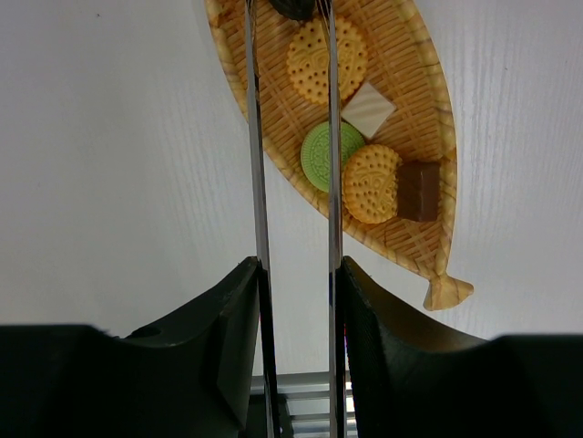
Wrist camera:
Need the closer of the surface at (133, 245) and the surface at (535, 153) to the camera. That's the surface at (535, 153).
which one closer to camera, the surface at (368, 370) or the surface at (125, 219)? The surface at (368, 370), by the look of it.
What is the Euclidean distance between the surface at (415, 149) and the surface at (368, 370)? approx 17.0cm
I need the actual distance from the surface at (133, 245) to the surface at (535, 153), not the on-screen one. Close to 29.8cm.
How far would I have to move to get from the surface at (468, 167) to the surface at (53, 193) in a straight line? I'd say 30.2cm.
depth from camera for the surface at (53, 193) The surface at (53, 193) sits about 26.5cm away.
